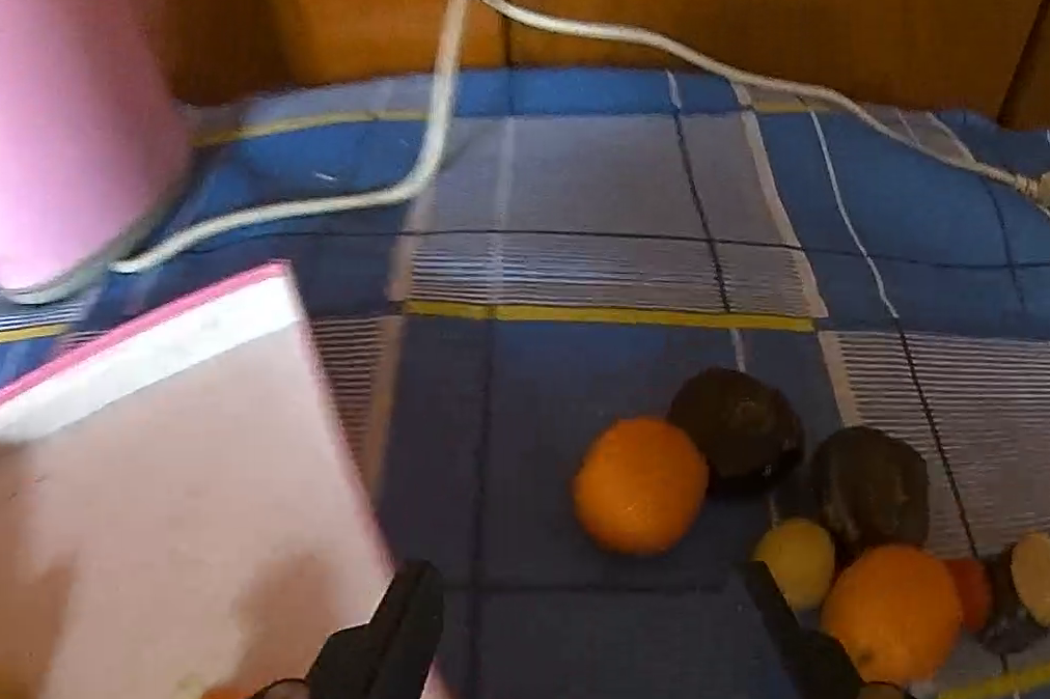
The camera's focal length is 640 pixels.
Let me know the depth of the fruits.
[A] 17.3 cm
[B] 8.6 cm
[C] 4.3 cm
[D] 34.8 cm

[A] 17.3 cm

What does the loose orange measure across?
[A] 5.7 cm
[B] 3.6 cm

[B] 3.6 cm

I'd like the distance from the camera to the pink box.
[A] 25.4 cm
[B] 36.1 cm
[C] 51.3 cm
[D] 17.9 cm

[D] 17.9 cm

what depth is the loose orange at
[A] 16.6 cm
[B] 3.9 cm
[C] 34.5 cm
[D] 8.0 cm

[A] 16.6 cm

